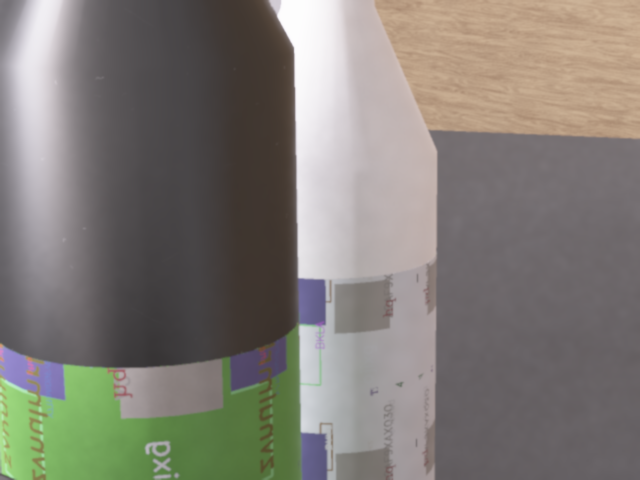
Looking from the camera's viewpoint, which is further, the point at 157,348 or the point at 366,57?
the point at 366,57

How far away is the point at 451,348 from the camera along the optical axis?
871 mm

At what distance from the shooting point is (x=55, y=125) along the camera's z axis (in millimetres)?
350

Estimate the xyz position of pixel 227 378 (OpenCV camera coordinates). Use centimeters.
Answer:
(-2.5, 3.7, 37.1)

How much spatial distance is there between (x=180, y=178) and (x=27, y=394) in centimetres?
7.5

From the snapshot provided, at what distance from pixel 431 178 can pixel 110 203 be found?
158 mm

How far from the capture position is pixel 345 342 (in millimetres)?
470

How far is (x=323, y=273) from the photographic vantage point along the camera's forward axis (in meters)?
0.46

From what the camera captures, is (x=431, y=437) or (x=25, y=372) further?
(x=431, y=437)

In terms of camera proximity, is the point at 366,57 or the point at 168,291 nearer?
the point at 168,291

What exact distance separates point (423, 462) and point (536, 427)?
0.25 meters

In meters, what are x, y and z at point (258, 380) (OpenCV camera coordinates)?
(-0.017, 0.038, 0.379)

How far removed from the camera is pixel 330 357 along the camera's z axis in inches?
18.54

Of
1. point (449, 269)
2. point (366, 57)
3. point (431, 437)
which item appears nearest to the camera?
point (366, 57)

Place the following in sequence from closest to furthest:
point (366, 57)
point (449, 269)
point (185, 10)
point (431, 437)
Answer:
point (185, 10)
point (366, 57)
point (431, 437)
point (449, 269)

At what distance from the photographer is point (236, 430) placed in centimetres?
37.6

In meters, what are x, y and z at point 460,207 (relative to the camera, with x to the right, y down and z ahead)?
(0.128, -0.030, 1.270)

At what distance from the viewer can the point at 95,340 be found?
14.21 inches

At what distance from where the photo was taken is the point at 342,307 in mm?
467

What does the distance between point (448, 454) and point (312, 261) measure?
27.0 centimetres

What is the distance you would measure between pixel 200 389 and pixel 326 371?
11.0 centimetres

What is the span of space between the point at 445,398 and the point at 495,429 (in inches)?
2.08

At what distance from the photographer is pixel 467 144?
1597mm
